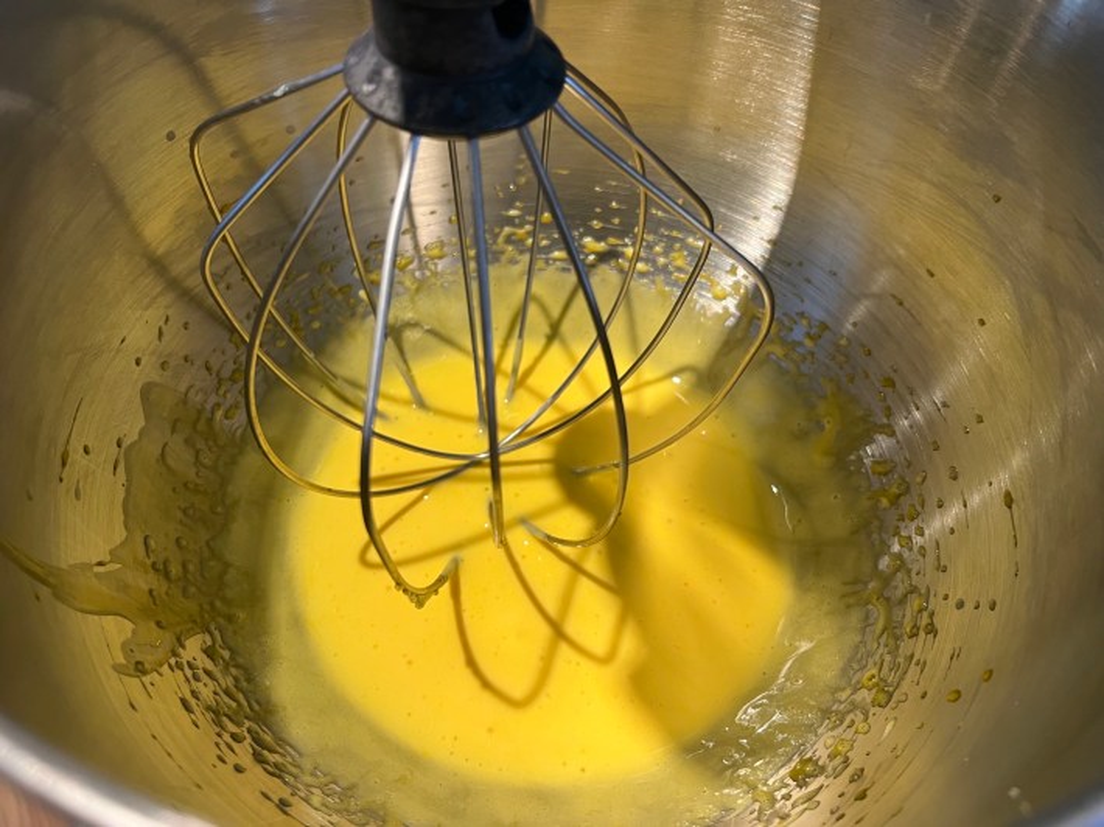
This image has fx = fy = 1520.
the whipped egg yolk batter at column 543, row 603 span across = 0.125 metres.
